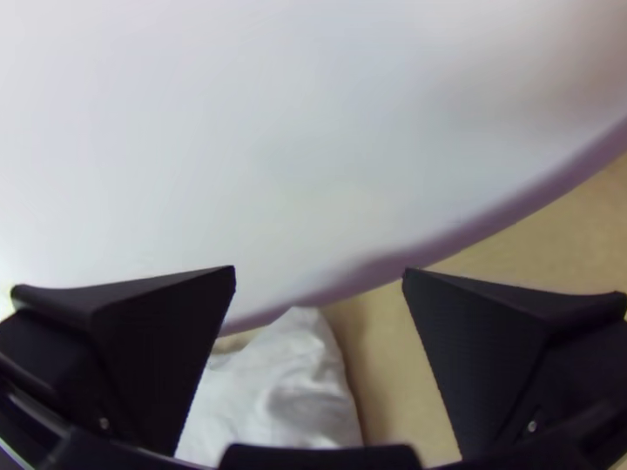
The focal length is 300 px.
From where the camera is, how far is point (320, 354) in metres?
0.230

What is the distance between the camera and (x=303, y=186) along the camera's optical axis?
0.627ft

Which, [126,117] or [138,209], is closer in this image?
[126,117]

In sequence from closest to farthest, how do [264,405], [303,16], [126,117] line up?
[303,16]
[126,117]
[264,405]

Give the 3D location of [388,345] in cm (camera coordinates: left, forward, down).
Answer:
(-5.7, 21.7, 8.8)

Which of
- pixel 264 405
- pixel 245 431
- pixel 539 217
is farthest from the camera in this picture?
pixel 245 431

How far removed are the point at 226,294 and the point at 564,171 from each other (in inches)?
10.94

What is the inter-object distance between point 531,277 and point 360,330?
14.1cm

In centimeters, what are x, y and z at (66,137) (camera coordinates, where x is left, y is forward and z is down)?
(16.5, 14.0, -5.8)

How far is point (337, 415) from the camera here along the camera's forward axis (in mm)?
196

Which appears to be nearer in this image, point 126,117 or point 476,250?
point 126,117

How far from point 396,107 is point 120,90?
156 millimetres

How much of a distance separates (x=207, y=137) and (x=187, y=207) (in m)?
0.061

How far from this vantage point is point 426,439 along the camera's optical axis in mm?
162

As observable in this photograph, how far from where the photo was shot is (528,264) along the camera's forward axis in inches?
7.00

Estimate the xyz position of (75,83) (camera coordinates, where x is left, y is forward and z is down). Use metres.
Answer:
(0.140, 0.115, -0.082)

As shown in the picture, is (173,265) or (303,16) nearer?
(303,16)

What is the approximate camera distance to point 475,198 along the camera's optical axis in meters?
0.210

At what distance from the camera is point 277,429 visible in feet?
0.703

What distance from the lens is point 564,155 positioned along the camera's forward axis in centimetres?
17.9

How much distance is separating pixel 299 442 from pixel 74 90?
0.953ft

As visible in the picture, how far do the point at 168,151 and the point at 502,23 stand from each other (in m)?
0.210

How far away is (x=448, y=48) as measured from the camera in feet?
0.403
